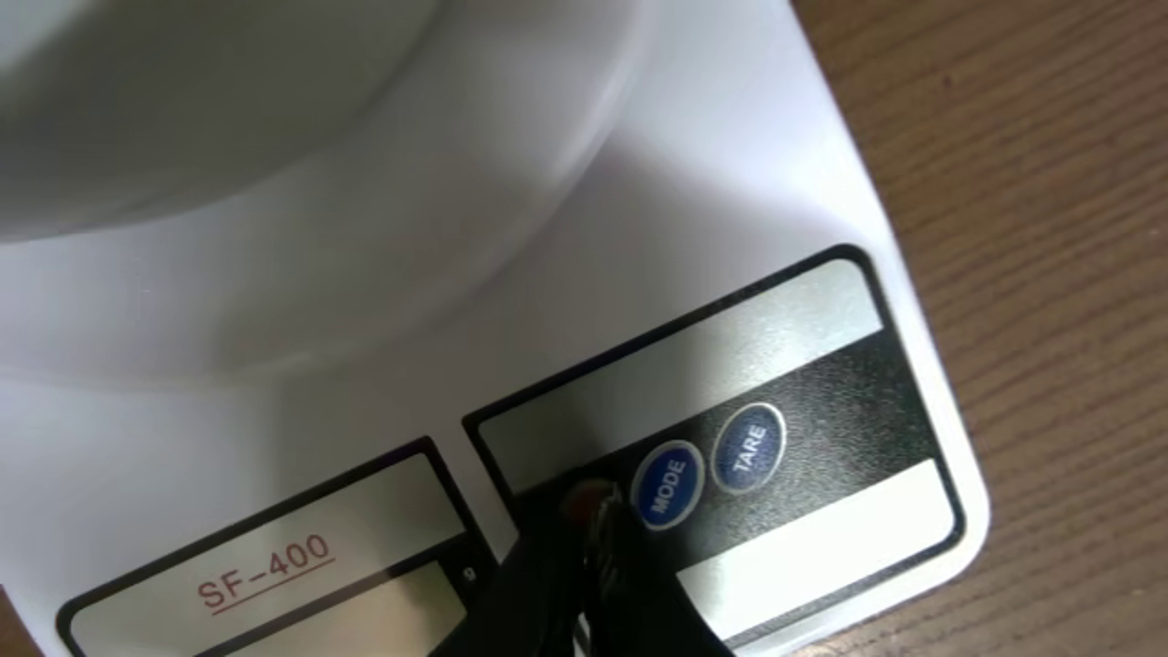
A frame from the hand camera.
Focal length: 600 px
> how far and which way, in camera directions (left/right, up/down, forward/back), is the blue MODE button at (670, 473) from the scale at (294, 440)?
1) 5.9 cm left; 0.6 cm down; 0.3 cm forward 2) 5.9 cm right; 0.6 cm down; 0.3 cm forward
2
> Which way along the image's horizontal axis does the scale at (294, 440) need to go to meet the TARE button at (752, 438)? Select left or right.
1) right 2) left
1
